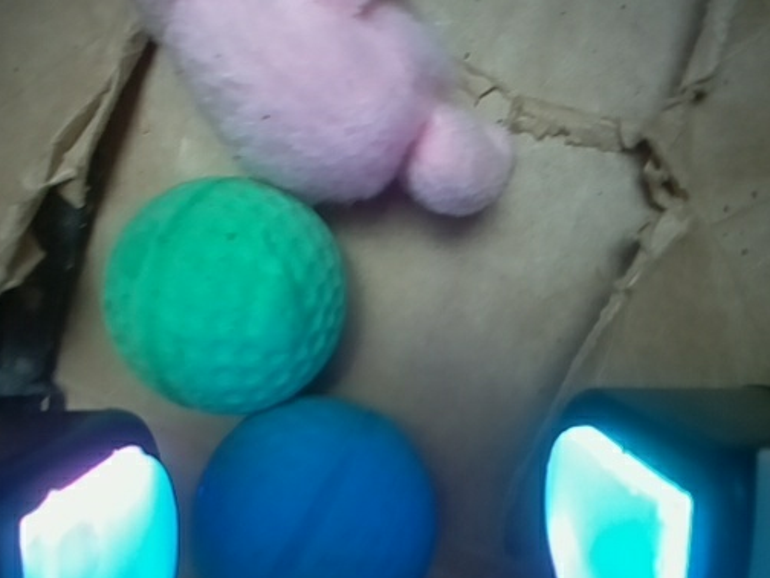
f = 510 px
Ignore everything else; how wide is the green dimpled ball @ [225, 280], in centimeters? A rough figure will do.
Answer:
approximately 4 cm
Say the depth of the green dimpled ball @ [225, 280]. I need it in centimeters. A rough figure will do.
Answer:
approximately 8 cm
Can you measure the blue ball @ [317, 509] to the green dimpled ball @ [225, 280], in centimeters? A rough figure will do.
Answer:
approximately 4 cm
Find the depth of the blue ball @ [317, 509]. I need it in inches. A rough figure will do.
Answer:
approximately 3 in
